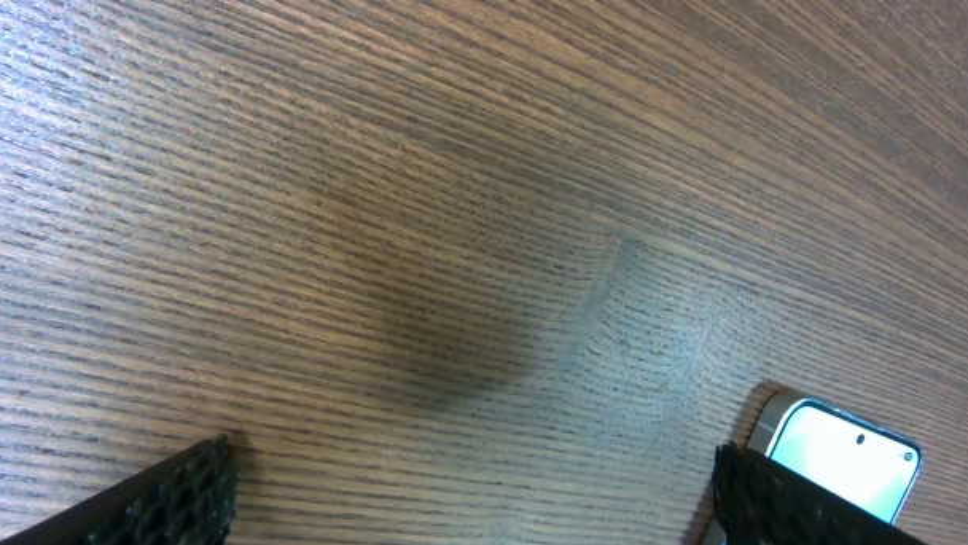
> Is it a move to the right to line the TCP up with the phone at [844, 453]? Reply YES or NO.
YES.
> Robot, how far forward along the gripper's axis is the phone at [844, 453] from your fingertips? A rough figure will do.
Still 2 in.
